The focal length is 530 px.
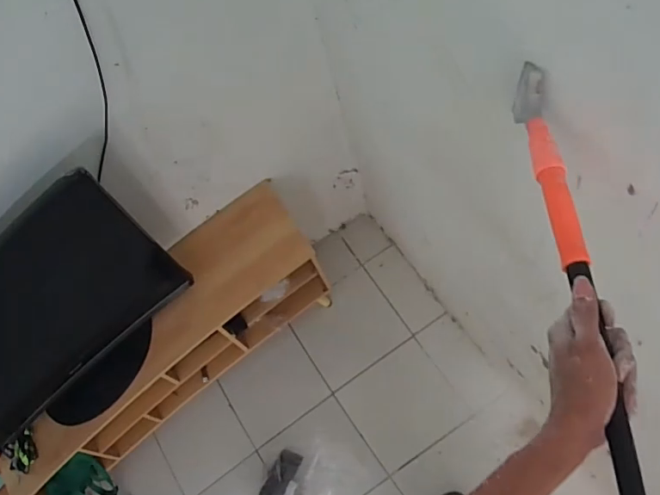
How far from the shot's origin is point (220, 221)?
56.38 inches

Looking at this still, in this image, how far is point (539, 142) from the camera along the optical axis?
1.604ft

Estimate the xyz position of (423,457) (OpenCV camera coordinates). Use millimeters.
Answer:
(244, 581, 1383)

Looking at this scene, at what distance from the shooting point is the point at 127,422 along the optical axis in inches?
56.48

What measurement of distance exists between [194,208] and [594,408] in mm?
1245

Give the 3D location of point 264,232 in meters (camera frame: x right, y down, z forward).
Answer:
(-0.170, -0.041, 1.354)

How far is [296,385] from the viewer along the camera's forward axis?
158.3cm

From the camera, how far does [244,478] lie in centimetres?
147.3

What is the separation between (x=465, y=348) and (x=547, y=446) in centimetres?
118.0

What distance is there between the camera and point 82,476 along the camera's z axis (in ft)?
4.742

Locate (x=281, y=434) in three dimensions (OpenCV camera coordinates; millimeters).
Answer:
(-165, 543, 1529)

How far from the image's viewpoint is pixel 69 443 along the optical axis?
1.351m

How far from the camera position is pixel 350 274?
1.703 meters

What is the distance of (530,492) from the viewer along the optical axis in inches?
13.57

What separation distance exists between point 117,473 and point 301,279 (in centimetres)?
96.5

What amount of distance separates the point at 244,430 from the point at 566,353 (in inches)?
53.69
